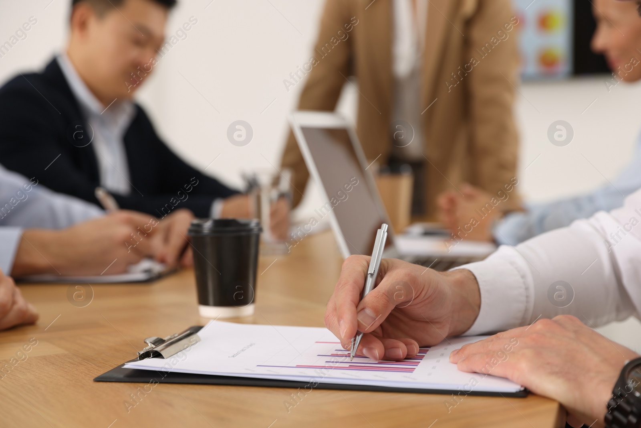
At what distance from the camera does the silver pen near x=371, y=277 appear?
~26.3 inches
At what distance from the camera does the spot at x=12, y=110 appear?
~59.7 inches
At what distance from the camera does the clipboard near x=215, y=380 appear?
~24.4 inches
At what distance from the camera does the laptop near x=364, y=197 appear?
~45.6 inches
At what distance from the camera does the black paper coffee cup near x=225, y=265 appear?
~32.3 inches
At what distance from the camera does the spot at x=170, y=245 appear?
~45.2 inches
